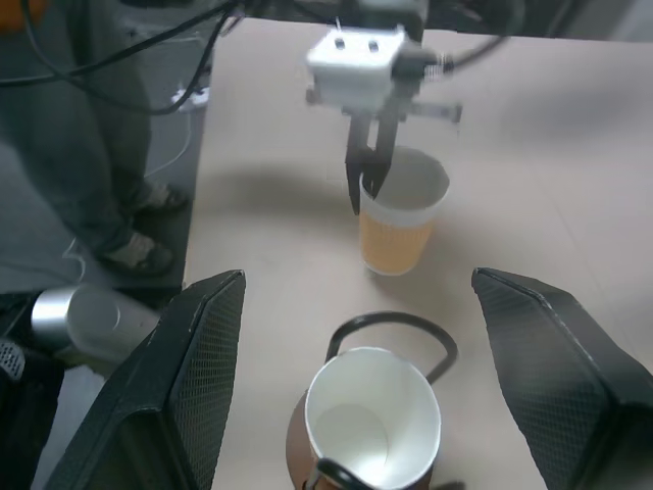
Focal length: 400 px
From the surface at (377, 30), how far is the surface at (476, 255) in meters? Number only.
Answer:
0.240
From the surface at (336, 246), how far is the surface at (250, 174) in meters? Number only.
Answer:
0.128
From the surface at (363, 366), how far is the surface at (365, 131) in meters? Number only.
Answer:
0.160
Let me know whether the surface at (336, 246) is farther from the camera than 0.2 m.
Answer:
yep
does the surface at (476, 255) sit closer to the lens than the surface at (377, 30) does
Answer:
nope
In terms of depth, which comes first from the camera: the surface at (250, 174) or the surface at (365, 131)?
Answer:
surface at (365, 131)
